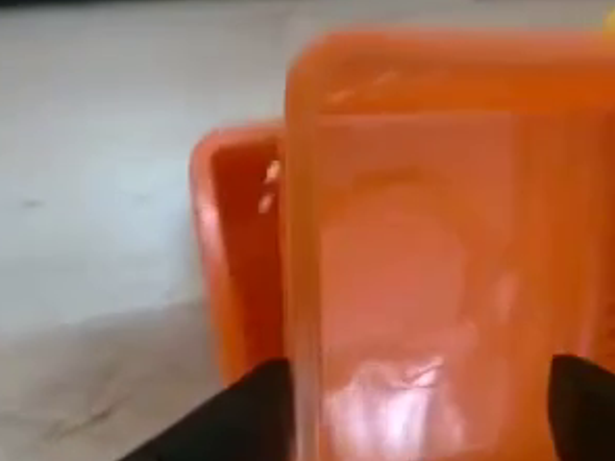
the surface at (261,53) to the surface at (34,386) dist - 123 mm.
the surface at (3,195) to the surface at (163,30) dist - 69 mm.
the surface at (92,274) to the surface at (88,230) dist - 13 mm.
